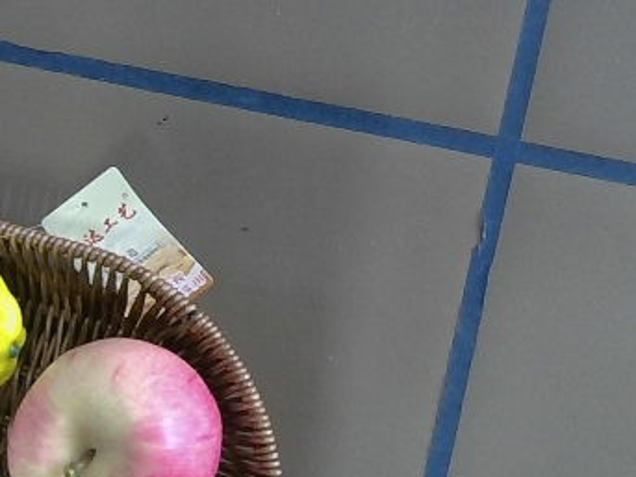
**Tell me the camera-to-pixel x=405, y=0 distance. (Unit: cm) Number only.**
39.4

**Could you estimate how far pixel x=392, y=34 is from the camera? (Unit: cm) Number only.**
39.4

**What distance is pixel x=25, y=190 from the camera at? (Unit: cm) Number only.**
40.8

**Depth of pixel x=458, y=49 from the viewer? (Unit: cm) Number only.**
39.1

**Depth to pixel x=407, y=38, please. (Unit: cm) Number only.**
39.4

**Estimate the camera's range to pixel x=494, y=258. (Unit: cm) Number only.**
39.0

